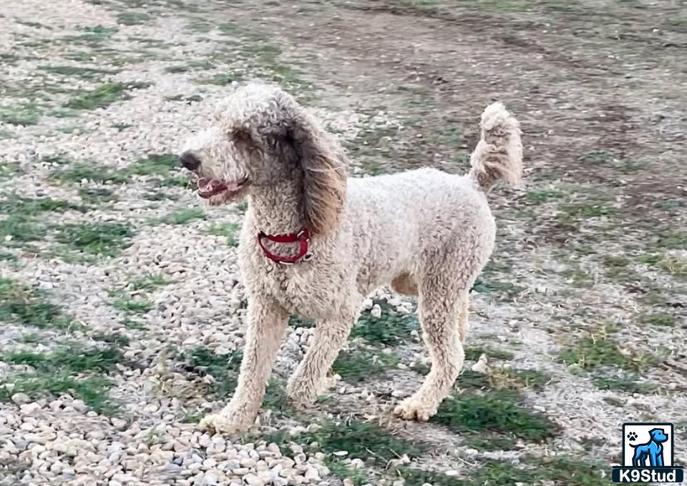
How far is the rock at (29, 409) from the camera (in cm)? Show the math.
Edge pixels: (19, 411), (42, 407)
True size ≈ 9.5 cm
Size in pixels = √((42 - 19)² + (411 - 407)²) = 23 px
Focal length ≈ 960 px
Distance = focal length × true size / size in pixels = 960 × 9.5 / 23 = 396.5 cm
